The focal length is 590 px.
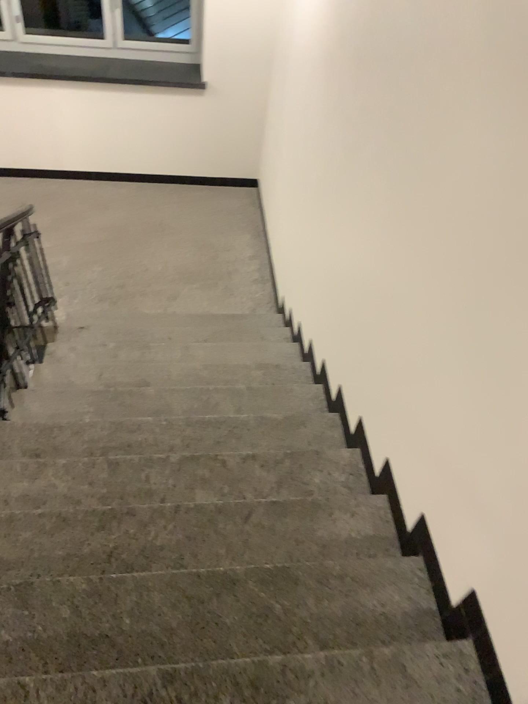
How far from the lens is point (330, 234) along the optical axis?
117 inches

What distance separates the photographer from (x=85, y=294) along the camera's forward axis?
4410mm

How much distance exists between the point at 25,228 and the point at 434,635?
10.4 feet

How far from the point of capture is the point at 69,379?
315cm

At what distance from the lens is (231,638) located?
1.64 m

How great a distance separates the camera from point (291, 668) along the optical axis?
1.48 metres

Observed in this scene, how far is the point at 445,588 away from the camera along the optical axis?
1.67 metres

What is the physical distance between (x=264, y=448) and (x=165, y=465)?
442 millimetres

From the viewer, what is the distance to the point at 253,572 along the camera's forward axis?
184 centimetres

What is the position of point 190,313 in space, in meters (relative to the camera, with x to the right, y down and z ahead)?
(-0.53, -0.22, 4.24)

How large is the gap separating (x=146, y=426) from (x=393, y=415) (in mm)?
1173

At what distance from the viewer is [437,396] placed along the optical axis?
176 cm

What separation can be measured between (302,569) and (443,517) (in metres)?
0.47

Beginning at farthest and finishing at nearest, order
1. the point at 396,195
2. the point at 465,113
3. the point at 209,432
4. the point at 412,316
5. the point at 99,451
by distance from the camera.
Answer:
the point at 209,432, the point at 99,451, the point at 396,195, the point at 412,316, the point at 465,113

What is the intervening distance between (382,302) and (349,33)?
131cm

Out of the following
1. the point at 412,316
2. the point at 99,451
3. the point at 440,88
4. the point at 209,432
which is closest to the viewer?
the point at 440,88

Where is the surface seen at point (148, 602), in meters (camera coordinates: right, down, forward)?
(-0.33, 0.74, 1.70)

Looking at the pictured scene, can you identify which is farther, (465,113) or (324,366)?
(324,366)

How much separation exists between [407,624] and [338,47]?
8.22 feet

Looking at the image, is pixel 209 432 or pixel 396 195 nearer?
pixel 396 195

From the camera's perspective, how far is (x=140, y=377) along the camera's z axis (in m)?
3.20

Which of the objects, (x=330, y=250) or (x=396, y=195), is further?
(x=330, y=250)

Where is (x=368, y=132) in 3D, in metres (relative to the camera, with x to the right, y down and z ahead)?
(0.43, -0.86, 2.38)
